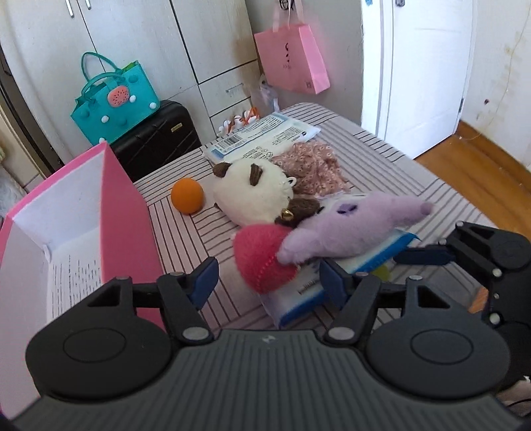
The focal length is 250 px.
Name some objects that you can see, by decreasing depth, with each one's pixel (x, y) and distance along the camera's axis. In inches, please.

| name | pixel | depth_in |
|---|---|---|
| white cabinet | [220, 92] | 43.8 |
| white cabinet | [217, 35] | 36.1 |
| black suitcase | [170, 133] | 33.2 |
| pink paper bag | [291, 59] | 31.8 |
| white door | [147, 32] | 28.5 |
| white door | [431, 44] | 27.0 |
| teal handbag | [110, 104] | 26.1 |
| orange ball | [187, 195] | 10.8 |
| pink fuzzy cloth | [316, 169] | 9.7 |
| white plush toy | [249, 191] | 8.4 |
| red plush toy | [256, 247] | 6.8 |
| blue white plastic package | [298, 298] | 6.2 |
| purple plush toy | [353, 227] | 6.0 |

